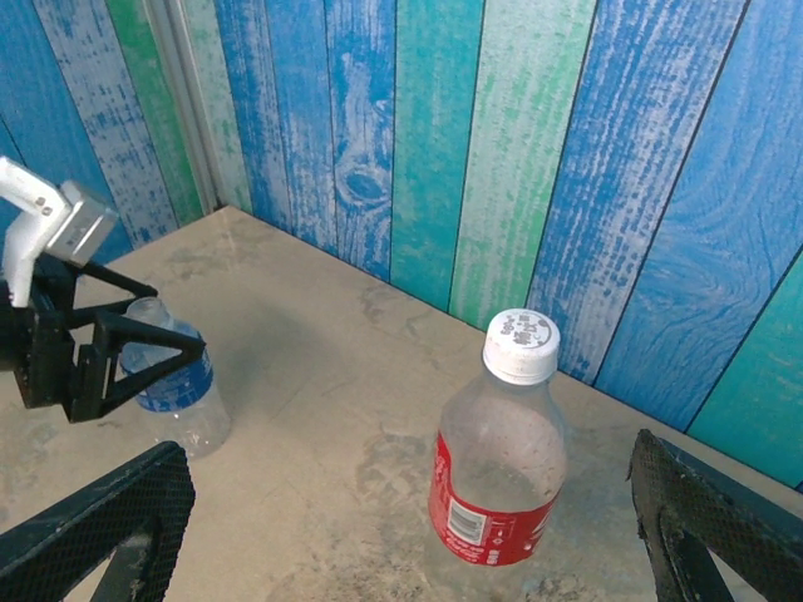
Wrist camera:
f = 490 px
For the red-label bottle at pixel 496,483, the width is 0.066 meters.
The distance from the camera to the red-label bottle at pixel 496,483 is 0.233 meters.
